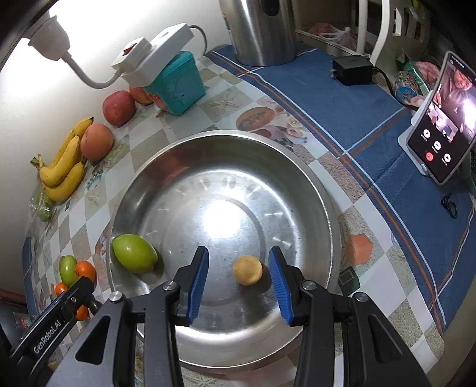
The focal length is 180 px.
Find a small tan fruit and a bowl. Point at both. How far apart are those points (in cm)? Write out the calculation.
Small tan fruit: at (247, 270), depth: about 14.3 cm
Bowl: at (324, 208), depth: about 13.1 cm
Difference across the image: about 7.8 cm
Depth difference = 14.3 - 13.1 = 1.2 cm
Straight-line distance = sqrt(difference across the image^2 + depth difference^2) = sqrt(7.8^2 + 1.2^2) = 7.9 cm
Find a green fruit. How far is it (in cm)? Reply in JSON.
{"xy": [134, 253], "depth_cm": 15.8}
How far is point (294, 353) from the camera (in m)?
0.12
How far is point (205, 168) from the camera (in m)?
0.20
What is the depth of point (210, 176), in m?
0.20
